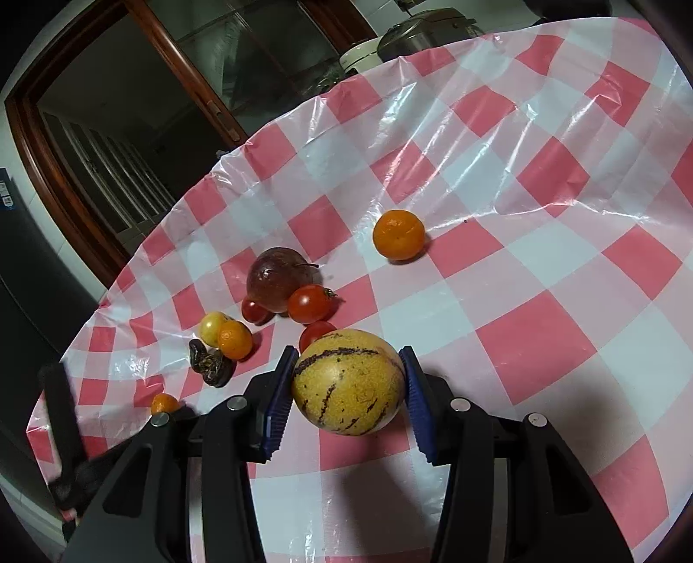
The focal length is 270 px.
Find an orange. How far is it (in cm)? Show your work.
Location: (398, 231)
Edge pixels: (372, 235), (425, 235)
Size in the image = 425 - 372 = 53 px
Actual size: about 4.6 cm
Depth = focal length * actual size / size in the image = 270 * 4.6 / 53 = 23.4 cm
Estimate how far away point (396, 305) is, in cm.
20.6
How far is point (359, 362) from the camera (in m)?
0.094
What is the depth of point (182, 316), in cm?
34.1
